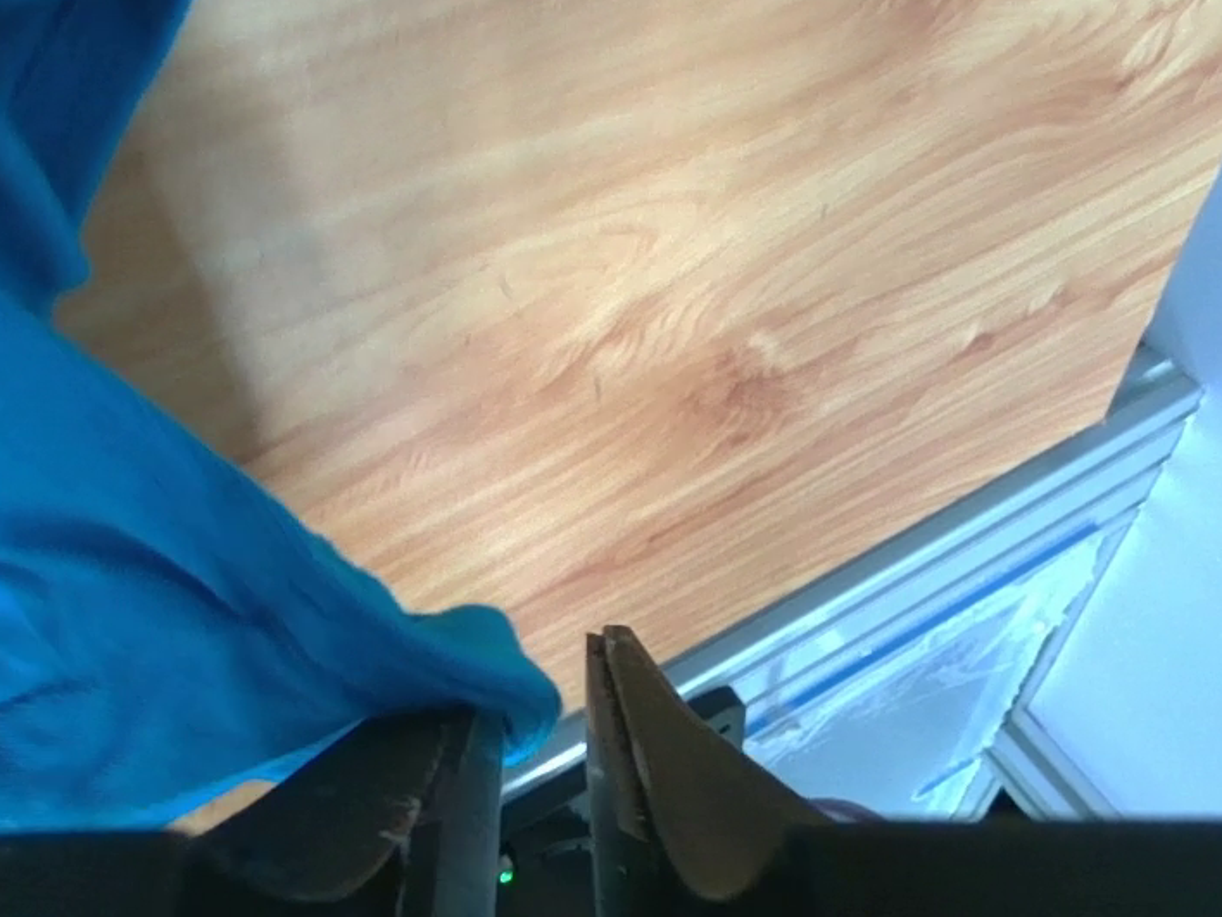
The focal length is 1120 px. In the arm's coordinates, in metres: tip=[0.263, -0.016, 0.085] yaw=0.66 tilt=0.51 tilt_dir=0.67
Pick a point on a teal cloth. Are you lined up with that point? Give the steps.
Teal cloth: at (482, 651)
Spot straight below the gripper: (335, 327)
Offset right in the picture ≈ -0.010 m (measured in the arm's xy plane; from this camera angle, the point appears right of the landing spot)
Offset up in the picture ≈ 0.014 m (measured in the arm's xy plane; from this camera angle, the point appears below the landing spot)
Picture right, in the arm's axes = (cos(yaw), sin(yaw)) = (cos(0.66), sin(0.66)) = (0.790, 0.613)
Picture up, in the arm's axes = (-sin(yaw), cos(yaw)) = (-0.613, 0.790)
Move = offset right × picture right + offset up × picture up = -0.010 × (0.790, 0.613) + 0.014 × (-0.613, 0.790) = (-0.016, 0.005) m
Goal = tip + move = (0.263, -0.016) + (-0.016, 0.005) = (0.247, -0.011) m
Length of the move = √((-0.016)² + 0.005²) = 0.017 m
Lined up (within 0.02 m)? 0.017 < 0.02, so yes
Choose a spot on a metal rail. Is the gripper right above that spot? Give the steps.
Metal rail: at (908, 600)
Spot straight below the gripper: (335, 327)
Offset right in the picture ≈ 0.194 m
Offset up in the picture ≈ -0.218 m
Picture right, in the arm's axes = (cos(yaw), sin(yaw)) = (cos(0.66), sin(0.66)) = (0.790, 0.613)
Picture up, in the arm's axes = (-sin(yaw), cos(yaw)) = (-0.613, 0.790)
Move = offset right × picture right + offset up × picture up = 0.194 × (0.790, 0.613) + (-0.218) × (-0.613, 0.790) = (0.287, -0.053) m
Goal = tip + move = (0.263, -0.016) + (0.287, -0.053) = (0.550, -0.069) m
Length of the move = √(0.287² + (-0.053)²) = 0.292 m
Lined up (within 0.02 m)? 0.292 ≥ 0.02, so no
